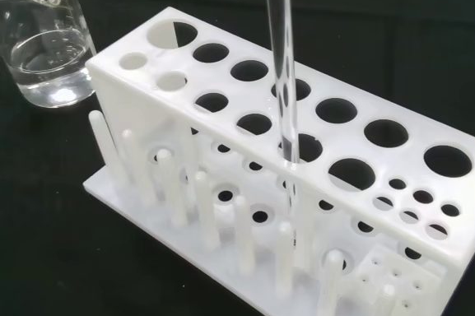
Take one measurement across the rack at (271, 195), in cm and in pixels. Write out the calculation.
Real size ≈ 20.9 cm
Edge pixels: (89, 114), (462, 274)
Size in pixels = √((462 - 89)² + (274 - 114)²) = 406 px
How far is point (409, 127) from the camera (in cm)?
24.8
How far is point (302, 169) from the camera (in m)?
0.231
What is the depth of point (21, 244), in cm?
31.5
